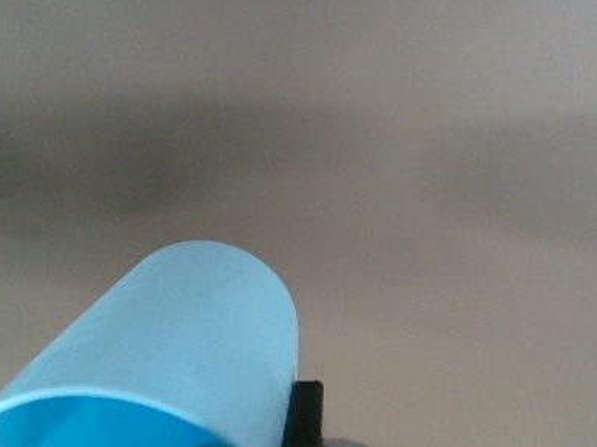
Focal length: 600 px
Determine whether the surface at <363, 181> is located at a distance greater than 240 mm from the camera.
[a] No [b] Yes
b
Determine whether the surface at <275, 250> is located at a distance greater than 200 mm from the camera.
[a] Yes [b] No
a
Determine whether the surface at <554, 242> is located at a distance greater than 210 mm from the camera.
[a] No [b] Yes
b
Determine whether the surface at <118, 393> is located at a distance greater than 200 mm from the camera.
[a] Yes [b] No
b
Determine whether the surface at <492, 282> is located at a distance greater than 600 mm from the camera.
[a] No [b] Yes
a
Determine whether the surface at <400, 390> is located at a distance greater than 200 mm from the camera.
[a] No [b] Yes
b
